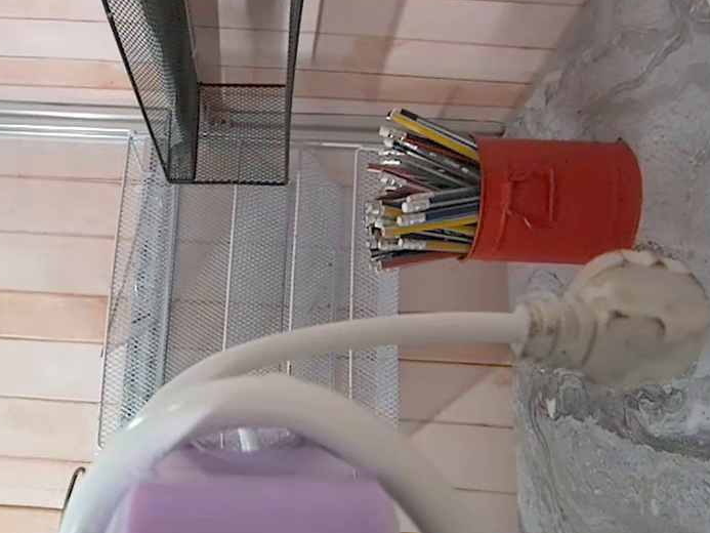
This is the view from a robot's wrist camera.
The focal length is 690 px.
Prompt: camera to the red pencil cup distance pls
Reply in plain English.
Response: It's about 496 millimetres away.

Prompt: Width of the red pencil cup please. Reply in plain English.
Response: Something like 115 millimetres.

